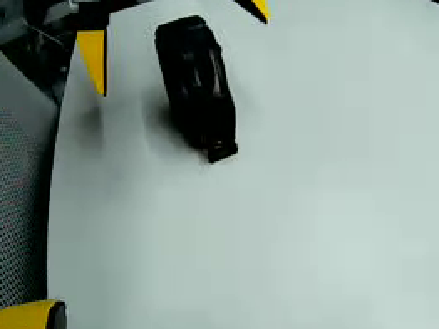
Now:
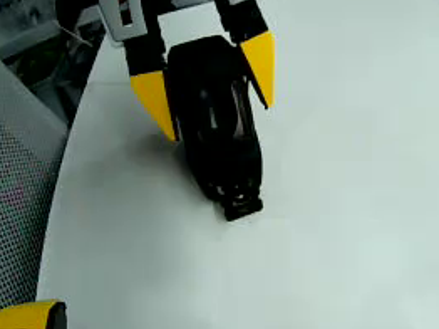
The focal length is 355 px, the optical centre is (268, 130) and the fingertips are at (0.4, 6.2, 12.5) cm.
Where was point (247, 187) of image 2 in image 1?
[225, 142]
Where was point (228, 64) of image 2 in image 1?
[206, 36]
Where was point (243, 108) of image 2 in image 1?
[220, 71]
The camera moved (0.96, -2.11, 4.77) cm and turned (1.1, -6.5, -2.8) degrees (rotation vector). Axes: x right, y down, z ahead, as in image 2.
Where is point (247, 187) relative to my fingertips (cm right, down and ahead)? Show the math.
Same point in image 1: (225, 142)
Lens distortion: small
Corrected for the turn = (225, 142) rotated by (-1.1, 6.5, 2.8) degrees = (265, 148)
Parallax in y = 148 - 187 = -39 px
Pixels from centre = 148 - 130 = 18 px
Depth = (focal length · move down - pixels from centre · move ahead) / parallax = (355 · (-2.11) - 18 · 4.77) / (-39) = (-749.05 - 85.86) / (-39) = -834.91 / (-39) = 21.4 cm
Right of the camera = (x - centre x) · depth / focal length = (247 - 268) · 21.4 / 355 = -1.3 cm
Down from the camera = (y - centre y) · depth / focal length = (187 - 130) · 21.4 / 355 = 3.4 cm
Offset = (right, down, depth) - fingertips = (-1.3, 3.4, 21.4) - (0.4, 6.2, 12.5) = (-1.7, -2.8, 8.9) cm
Between the fingers? no
